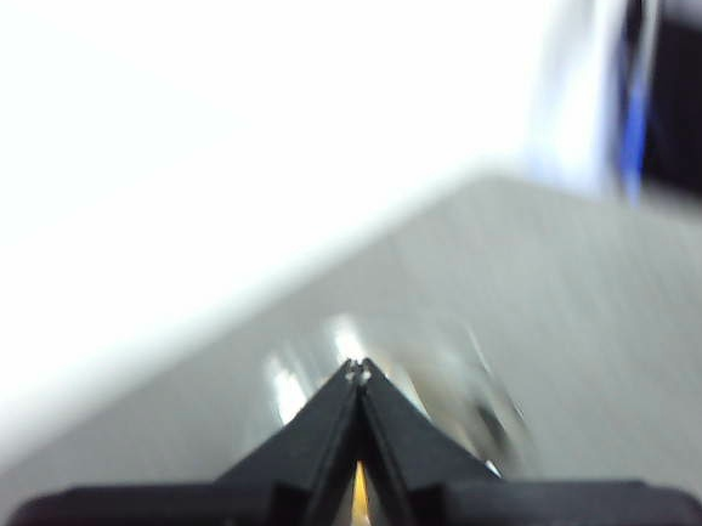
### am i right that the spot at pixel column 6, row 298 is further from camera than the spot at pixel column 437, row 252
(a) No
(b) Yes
a

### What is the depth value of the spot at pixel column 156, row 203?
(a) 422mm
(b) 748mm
b

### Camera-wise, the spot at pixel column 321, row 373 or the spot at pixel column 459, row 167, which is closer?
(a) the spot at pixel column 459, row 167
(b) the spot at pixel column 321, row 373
b

